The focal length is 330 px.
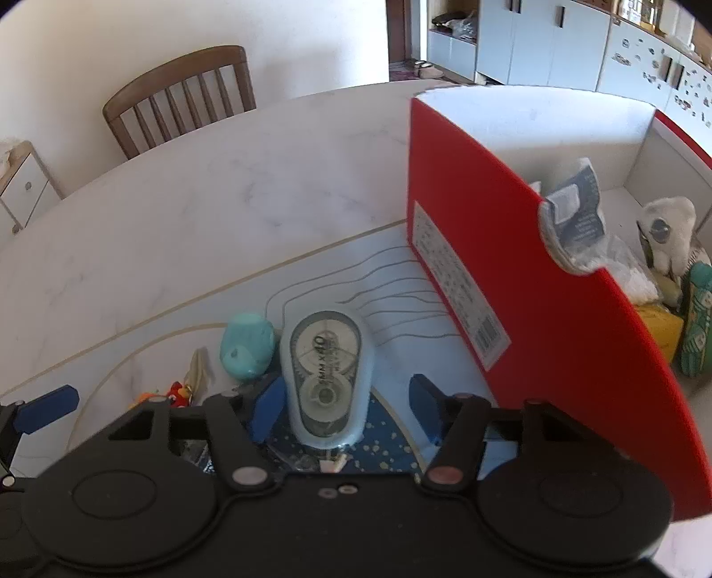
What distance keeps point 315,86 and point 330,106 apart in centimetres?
79.9

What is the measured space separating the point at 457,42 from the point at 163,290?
8.952ft

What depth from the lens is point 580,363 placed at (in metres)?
0.091

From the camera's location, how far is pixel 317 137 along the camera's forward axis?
319 millimetres

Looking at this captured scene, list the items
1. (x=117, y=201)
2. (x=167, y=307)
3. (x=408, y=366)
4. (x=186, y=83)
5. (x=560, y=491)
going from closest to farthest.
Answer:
1. (x=560, y=491)
2. (x=408, y=366)
3. (x=167, y=307)
4. (x=117, y=201)
5. (x=186, y=83)

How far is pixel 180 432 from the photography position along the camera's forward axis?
0.256 ft

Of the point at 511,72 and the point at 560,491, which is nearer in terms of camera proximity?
the point at 560,491

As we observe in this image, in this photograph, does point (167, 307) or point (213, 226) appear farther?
point (213, 226)

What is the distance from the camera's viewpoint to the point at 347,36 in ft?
2.789

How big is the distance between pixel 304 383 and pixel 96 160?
3.830 ft

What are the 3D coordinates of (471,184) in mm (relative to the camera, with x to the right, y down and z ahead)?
(50, -49, 125)

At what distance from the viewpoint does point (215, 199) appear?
0.900ft

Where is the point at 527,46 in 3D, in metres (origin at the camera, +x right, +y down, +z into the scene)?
(1.086, -1.576, 1.344)

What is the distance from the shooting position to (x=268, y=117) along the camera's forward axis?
0.360 metres

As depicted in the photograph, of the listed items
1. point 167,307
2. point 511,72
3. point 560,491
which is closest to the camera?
point 560,491

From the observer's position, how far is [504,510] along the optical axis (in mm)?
44

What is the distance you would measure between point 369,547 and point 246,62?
1.042m

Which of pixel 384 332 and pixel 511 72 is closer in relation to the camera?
pixel 384 332

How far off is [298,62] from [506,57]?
1.604 metres

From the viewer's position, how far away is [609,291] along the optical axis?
2.85 inches

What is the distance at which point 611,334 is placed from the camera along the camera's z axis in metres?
0.075

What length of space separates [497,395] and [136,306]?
0.254 metres

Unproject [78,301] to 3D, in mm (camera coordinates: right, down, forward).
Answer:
(-247, -1, 226)
